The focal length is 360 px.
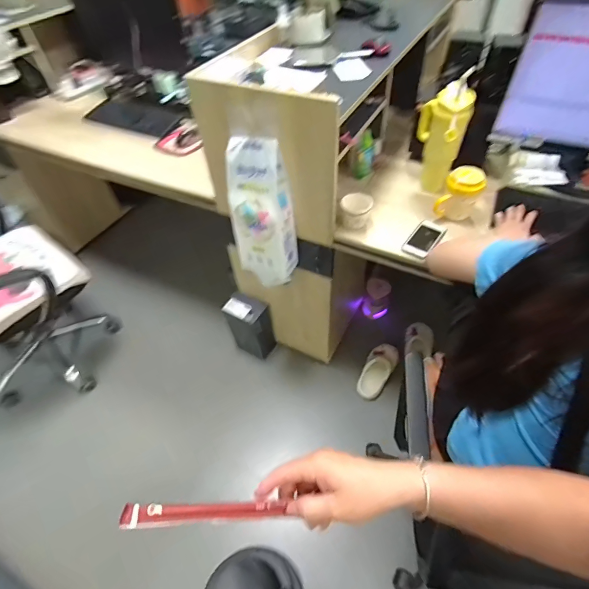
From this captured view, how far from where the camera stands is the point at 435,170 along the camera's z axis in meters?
1.04

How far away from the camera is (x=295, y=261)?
3.537 ft

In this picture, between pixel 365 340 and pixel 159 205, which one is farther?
pixel 159 205

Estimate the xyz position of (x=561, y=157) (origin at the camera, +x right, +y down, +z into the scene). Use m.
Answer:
(0.772, -0.397, 1.054)

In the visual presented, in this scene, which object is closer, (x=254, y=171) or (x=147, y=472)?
(x=254, y=171)

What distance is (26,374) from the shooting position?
1504 mm

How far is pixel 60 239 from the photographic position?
72.89 inches

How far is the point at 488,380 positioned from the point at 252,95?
2.544 ft

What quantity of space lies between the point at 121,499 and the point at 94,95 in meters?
1.78

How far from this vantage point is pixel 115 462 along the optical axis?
1.60 m

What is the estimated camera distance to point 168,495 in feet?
5.28

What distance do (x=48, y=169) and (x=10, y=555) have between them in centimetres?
159.9

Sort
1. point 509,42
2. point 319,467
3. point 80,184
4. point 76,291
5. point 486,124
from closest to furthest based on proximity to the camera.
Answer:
point 319,467 → point 509,42 → point 486,124 → point 76,291 → point 80,184

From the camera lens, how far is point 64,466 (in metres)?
1.51

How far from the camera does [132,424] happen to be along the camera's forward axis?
165.8 centimetres

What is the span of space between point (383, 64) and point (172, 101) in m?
0.88

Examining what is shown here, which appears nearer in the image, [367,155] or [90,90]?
[367,155]

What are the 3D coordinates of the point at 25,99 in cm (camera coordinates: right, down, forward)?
(-122.5, -89.0, 166.0)

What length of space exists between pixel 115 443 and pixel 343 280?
4.109ft

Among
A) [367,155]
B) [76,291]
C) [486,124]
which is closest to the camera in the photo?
[486,124]

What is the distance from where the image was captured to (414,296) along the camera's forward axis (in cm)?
153.5

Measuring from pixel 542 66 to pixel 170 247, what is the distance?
1.72m

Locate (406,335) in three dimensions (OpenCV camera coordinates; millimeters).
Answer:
(498, 181, 1615)
